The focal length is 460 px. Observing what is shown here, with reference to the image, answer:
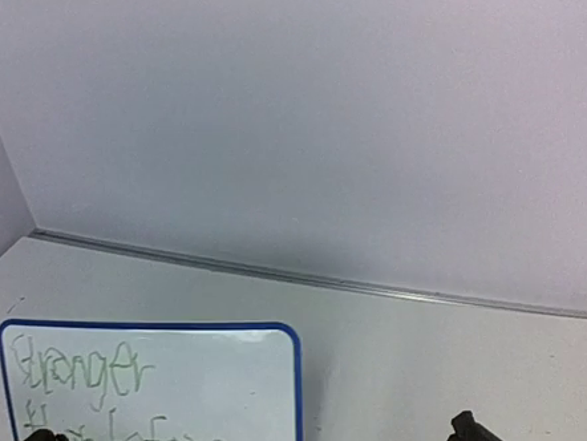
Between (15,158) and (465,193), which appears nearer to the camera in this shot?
(465,193)

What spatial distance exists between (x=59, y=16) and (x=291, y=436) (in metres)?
0.673

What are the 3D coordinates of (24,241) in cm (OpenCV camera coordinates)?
(-57.2, 4.2, 85.9)

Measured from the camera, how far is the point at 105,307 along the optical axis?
68.4cm

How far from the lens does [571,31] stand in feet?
1.363

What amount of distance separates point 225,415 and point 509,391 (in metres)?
0.360

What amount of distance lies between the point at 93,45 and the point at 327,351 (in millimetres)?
566

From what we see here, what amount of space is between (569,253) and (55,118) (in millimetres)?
865

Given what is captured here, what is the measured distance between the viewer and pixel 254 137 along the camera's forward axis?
2.082 feet

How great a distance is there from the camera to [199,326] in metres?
0.376

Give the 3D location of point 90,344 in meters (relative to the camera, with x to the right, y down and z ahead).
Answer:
(-0.180, 0.111, 0.370)

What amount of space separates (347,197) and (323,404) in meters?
0.283

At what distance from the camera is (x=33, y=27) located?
629 mm

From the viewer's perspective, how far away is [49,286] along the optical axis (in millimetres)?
733

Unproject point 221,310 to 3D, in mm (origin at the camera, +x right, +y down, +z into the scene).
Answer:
(-107, 134, 668)

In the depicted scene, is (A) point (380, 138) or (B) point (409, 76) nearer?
(B) point (409, 76)

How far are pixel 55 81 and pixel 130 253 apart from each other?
34.1 cm

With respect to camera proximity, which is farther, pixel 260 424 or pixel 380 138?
pixel 380 138

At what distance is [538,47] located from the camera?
1.445ft

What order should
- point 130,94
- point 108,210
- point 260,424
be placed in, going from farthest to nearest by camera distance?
1. point 108,210
2. point 130,94
3. point 260,424

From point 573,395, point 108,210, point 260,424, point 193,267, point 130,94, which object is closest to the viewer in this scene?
point 260,424

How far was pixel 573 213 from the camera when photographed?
537mm

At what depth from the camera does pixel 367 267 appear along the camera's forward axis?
703 mm
